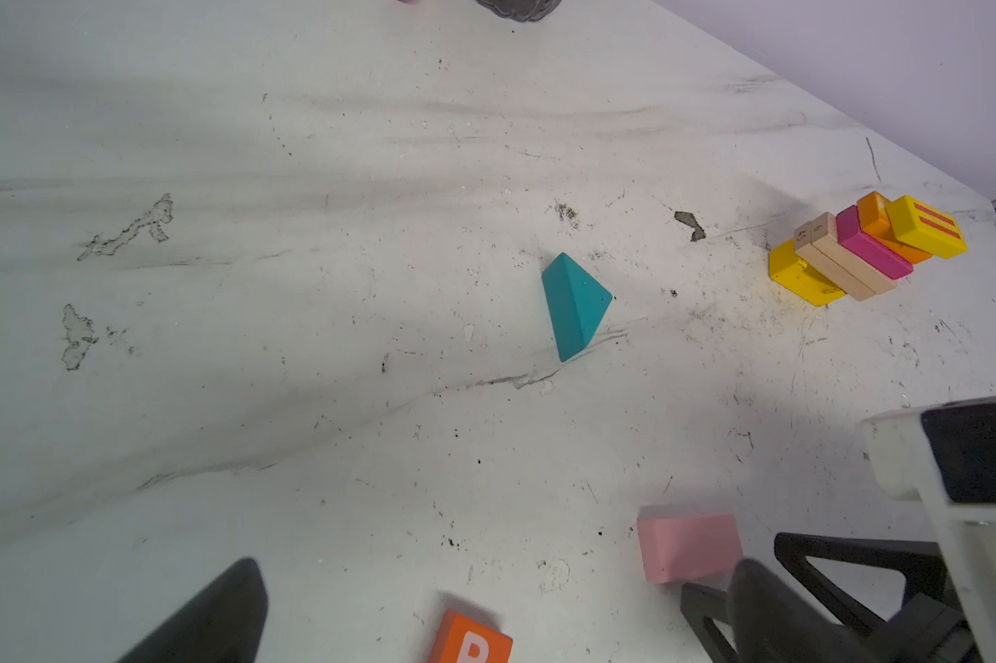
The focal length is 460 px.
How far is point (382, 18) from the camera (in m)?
0.336
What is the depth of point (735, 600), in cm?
9.3
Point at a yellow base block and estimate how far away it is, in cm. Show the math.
Pixel: (795, 274)
Endpoints: (773, 251), (826, 304)
Size in pixels = sqrt((826 - 773)^2 + (304 - 251)^2) = 75 px
Physical size ≈ 6.4 cm
Distance = focal length * physical size / size in pixels = 460 * 6.4 / 75 = 39.3 cm
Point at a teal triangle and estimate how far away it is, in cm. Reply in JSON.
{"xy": [579, 300], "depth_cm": 27.3}
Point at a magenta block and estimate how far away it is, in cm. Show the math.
Pixel: (863, 246)
Endpoints: (837, 214), (899, 278)
Size in pixels = sqrt((899 - 837)^2 + (278 - 214)^2) = 89 px
Physical size ≈ 6.6 cm
Distance = focal length * physical size / size in pixels = 460 * 6.6 / 89 = 34.1 cm
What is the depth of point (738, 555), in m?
0.267
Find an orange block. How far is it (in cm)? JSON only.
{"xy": [469, 651], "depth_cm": 19.8}
